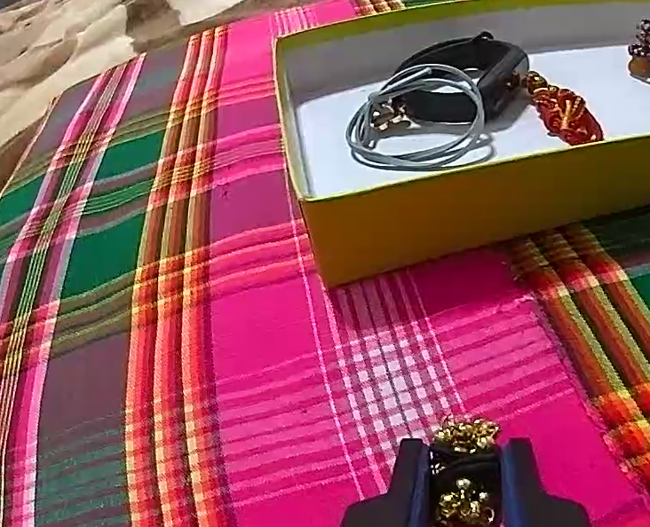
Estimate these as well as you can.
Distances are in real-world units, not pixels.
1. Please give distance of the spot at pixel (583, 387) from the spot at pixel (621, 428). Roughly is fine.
about 16 millimetres
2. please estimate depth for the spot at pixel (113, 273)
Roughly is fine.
about 207 millimetres
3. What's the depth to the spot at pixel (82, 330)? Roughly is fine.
about 187 millimetres
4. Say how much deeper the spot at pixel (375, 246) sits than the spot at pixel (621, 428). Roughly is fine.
about 46 millimetres
